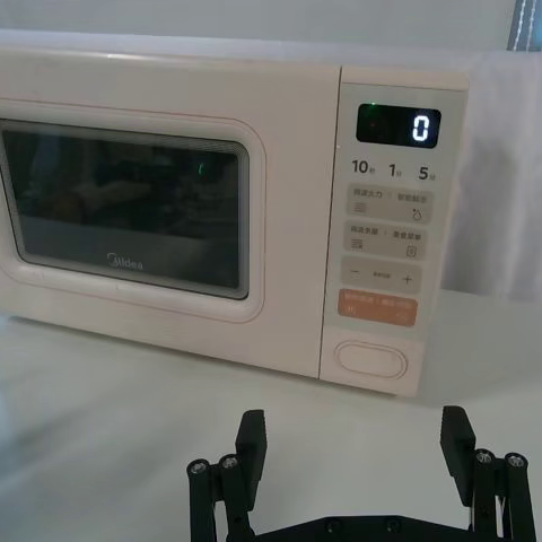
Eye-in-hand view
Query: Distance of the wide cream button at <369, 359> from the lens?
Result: 35.1 cm or so.
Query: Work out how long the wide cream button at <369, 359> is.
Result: I'd guess 5.7 cm.
